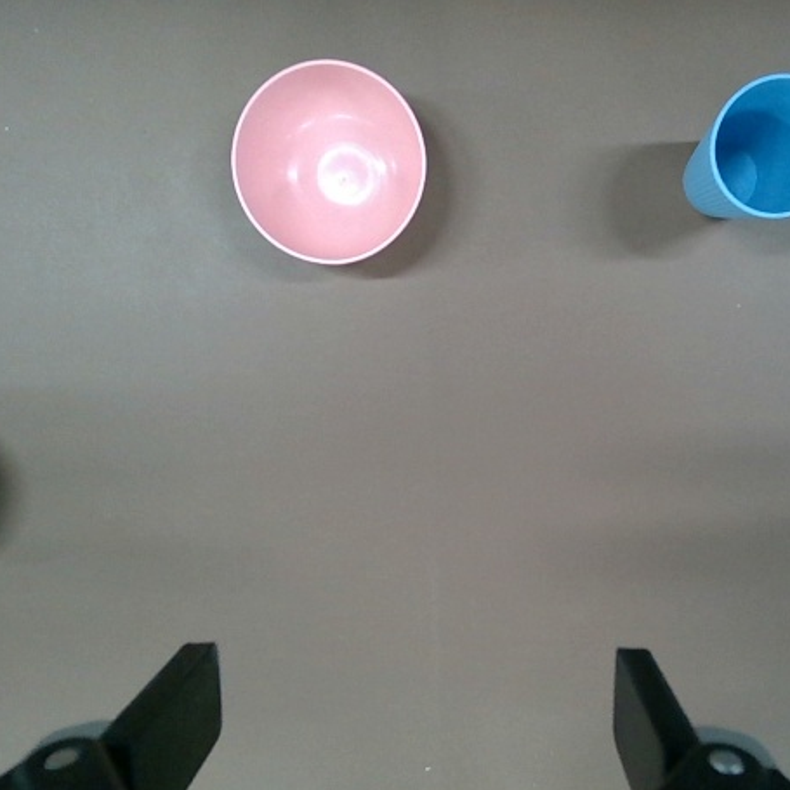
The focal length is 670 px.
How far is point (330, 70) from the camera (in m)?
0.46
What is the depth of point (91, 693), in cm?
59.0
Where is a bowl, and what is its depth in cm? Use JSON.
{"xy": [327, 144], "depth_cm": 49.6}
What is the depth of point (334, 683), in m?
0.58
